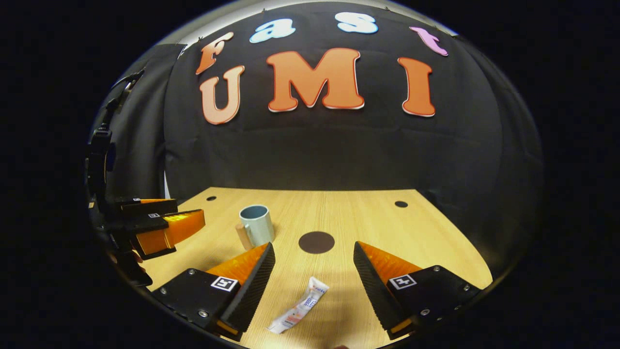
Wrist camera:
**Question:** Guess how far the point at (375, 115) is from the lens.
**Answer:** ~47.3cm

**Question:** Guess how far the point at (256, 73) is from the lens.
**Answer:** ~45.1cm

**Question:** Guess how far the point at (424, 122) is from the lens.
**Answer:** ~43.8cm

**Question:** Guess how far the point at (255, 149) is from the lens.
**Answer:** ~61.4cm

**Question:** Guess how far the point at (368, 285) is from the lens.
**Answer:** ~8.4cm

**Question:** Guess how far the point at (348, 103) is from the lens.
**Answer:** ~46.7cm

